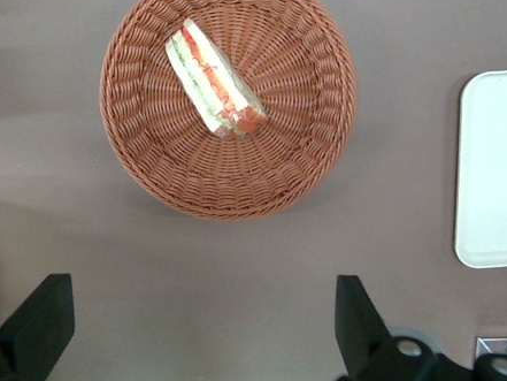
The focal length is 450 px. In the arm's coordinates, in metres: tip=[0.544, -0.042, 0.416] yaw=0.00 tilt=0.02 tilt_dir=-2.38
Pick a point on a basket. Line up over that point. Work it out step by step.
Basket: pixel (275, 31)
Going straight down, the gripper lands at: (234, 120)
Error right in the image ~ 0.051 m
Error up in the image ~ 0.110 m
Image right, in the arm's axes = (cos(yaw), sin(yaw)) = (cos(0.00), sin(0.00)) = (1.000, 0.000)
Image up, in the arm's axes = (-sin(yaw), cos(yaw)) = (0.000, 1.000)
Move = error right * image right + error up * image up = 0.051 * (1.000, 0.000) + 0.110 * (0.000, 1.000) = (0.051, 0.110) m
Target = tip + move = (0.544, -0.042) + (0.051, 0.110) = (0.595, 0.068) m
Length of the move = sqrt(0.051**2 + 0.110**2) = 0.121 m
Lined up before the move (within 0.02 m)? 0.121 >= 0.02, so no
